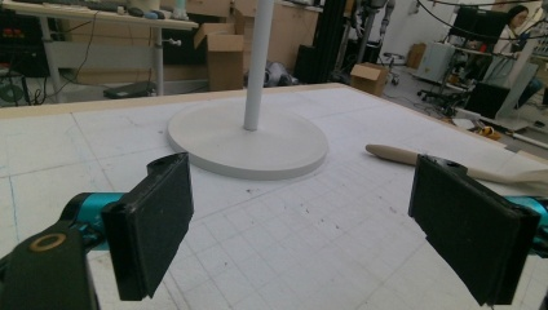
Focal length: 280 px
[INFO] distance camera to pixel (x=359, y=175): 13.3 in
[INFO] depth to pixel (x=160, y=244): 2.9 in
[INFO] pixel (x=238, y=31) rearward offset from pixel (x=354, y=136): 80.0 in
